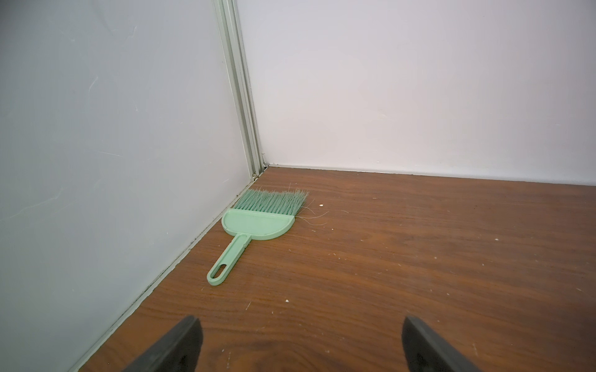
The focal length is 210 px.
Prompt: What is the depth value of the green hand brush at (258, 222) in m? Return JSON.
Response: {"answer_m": 0.336}

Prompt: Work out how far pixel (368, 340) is from the camera's viewpoint. Report lengths in m. Return JSON.
Response: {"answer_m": 0.191}

Prompt: Pixel (532, 102): how much farther than pixel (113, 87) in m? Return JSON.
Response: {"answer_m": 0.102}

Prompt: closer one? pixel (378, 138) / pixel (316, 324)
Return JSON.
Response: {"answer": "pixel (316, 324)"}

Prompt: Depth of pixel (481, 123) from the viewer in m? Return JSON.
Response: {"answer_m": 0.375}

Prompt: 0.16 meters — is pixel (297, 338) closer than that to the camera? Return JSON.
Response: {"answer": false}

Prompt: How much is the distance from pixel (368, 340) to the green hand brush at (258, 222) in m? Return JSON.
Response: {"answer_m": 0.213}

